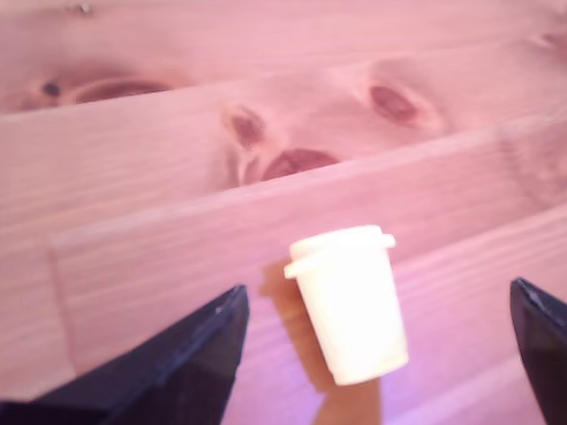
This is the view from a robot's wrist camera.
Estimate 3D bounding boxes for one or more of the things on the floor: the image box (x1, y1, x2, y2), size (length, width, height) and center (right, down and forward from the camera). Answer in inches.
- white cup: [285, 226, 408, 386]; [1.7, 1.2, 1.3]; [0.7, 1.2, 6.5] in

